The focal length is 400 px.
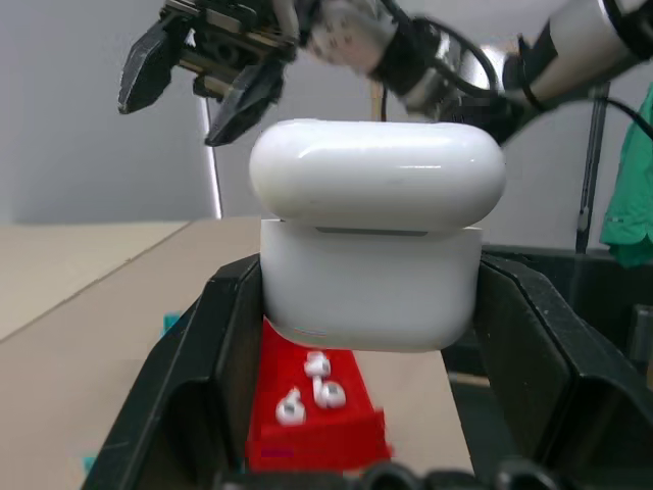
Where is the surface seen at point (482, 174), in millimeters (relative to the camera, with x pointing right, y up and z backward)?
(28, 13, -73)

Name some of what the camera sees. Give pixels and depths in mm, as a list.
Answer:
- white case (375,239): 86 mm

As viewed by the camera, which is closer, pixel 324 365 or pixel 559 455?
pixel 559 455

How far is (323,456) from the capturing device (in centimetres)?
20.0

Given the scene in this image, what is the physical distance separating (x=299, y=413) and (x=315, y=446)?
0.114 ft

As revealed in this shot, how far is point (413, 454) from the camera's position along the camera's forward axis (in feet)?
0.695

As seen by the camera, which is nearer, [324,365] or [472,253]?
[472,253]

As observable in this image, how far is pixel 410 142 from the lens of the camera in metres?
0.075

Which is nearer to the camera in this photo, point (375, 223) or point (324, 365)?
point (375, 223)

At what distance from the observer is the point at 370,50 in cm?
30.9

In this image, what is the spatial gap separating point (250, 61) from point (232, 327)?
0.612ft

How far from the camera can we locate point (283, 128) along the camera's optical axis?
3.05 inches

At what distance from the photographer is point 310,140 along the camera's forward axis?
0.248 feet

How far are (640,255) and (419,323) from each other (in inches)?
37.05

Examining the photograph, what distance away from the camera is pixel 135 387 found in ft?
0.201

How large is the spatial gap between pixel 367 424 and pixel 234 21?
216 mm

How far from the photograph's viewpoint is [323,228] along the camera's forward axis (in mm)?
86

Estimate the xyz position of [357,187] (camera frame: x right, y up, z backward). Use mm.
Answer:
(6, 11, -75)
